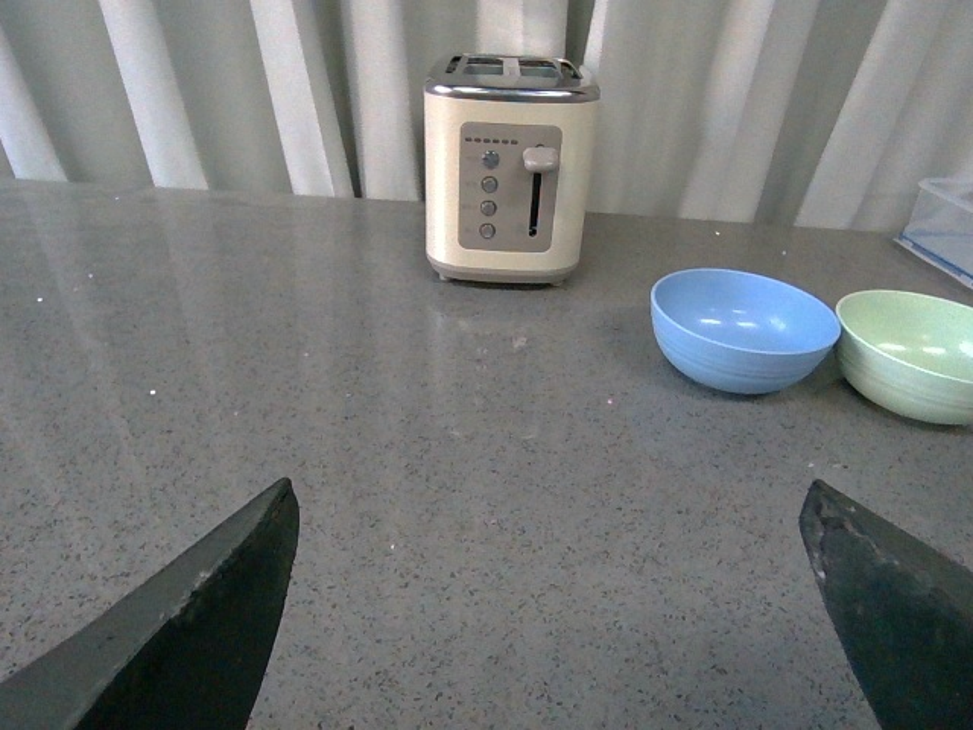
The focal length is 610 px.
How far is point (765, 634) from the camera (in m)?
0.283
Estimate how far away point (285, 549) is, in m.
0.095
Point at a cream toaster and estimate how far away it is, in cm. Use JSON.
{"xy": [508, 117], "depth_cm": 49.2}
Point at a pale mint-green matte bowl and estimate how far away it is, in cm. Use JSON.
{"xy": [923, 384], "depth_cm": 39.5}
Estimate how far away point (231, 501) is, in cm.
34.2
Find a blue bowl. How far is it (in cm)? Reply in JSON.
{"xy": [738, 330], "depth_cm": 50.6}
